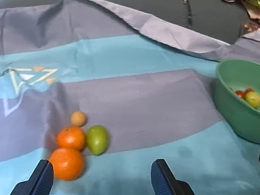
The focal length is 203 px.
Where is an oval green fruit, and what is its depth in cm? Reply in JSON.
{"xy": [97, 139], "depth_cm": 28.1}
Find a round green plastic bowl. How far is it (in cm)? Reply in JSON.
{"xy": [233, 96], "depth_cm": 26.6}
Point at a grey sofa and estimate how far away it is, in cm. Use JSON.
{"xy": [204, 7], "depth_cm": 57.8}
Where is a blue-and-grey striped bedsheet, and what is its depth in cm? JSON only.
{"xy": [138, 89], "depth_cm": 38.5}
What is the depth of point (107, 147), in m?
0.30
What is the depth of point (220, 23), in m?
0.59
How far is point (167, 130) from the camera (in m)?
0.32
